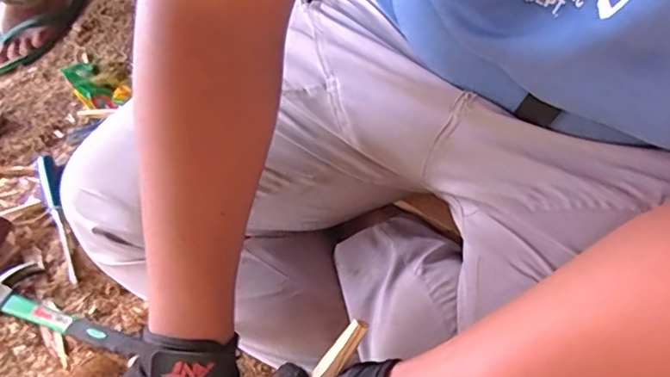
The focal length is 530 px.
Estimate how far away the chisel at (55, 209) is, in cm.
69.7
